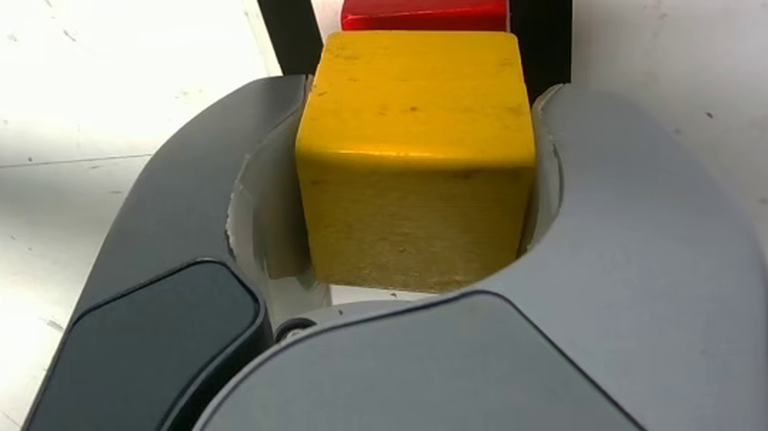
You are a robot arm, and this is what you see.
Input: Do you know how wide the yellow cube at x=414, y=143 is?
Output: about 1.5 in
